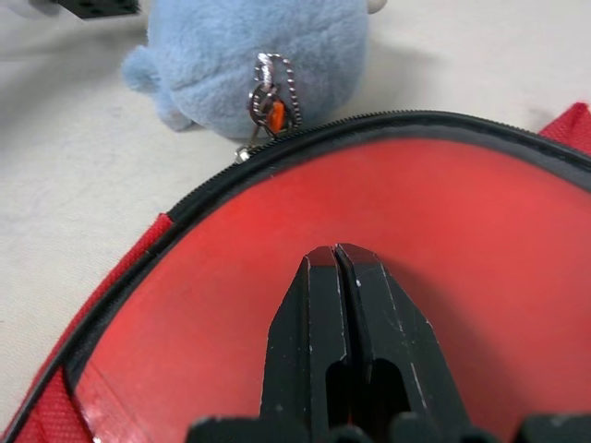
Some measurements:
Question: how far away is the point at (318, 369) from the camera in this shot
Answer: ~6.0 cm

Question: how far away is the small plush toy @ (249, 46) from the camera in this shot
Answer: ~10.5 cm

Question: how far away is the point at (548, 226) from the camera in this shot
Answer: ~10.5 cm

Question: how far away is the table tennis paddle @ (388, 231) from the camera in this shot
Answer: ~10.8 cm

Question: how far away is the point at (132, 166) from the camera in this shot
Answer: ~15.2 cm

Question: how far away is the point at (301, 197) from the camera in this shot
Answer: ~11.4 cm

